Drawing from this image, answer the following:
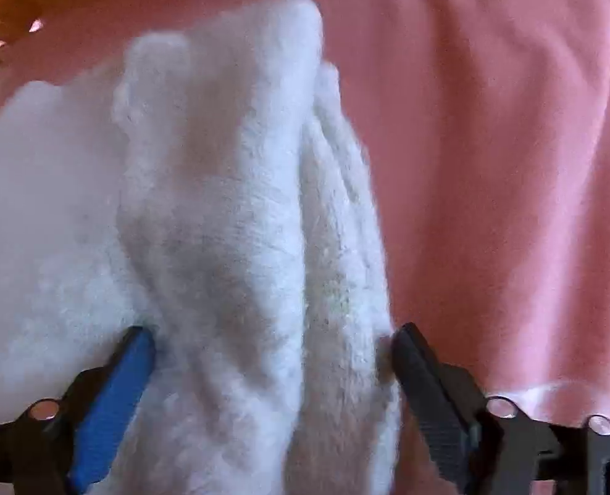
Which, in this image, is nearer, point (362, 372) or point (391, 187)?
point (362, 372)

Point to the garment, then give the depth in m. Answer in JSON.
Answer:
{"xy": [247, 252], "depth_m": 0.102}

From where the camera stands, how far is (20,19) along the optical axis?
1.086 ft

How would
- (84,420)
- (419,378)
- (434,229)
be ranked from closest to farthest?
1. (84,420)
2. (419,378)
3. (434,229)

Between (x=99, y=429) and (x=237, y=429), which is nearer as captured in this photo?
(x=99, y=429)

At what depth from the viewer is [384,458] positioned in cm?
10.8

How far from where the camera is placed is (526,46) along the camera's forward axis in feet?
0.56

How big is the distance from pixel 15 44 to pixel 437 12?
1.713ft

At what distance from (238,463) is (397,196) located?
119 mm

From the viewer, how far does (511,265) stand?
13.4 centimetres

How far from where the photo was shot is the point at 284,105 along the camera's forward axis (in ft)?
0.38

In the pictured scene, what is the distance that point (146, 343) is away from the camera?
106mm

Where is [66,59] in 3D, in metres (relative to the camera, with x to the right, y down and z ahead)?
(-0.239, -0.192, 0.299)

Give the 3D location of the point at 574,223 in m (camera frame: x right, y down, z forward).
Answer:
(0.116, -0.009, 0.134)

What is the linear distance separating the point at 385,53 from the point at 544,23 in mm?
113

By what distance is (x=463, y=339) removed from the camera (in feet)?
0.43

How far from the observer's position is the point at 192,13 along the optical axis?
10.52 inches

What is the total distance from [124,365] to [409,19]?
9.05 inches
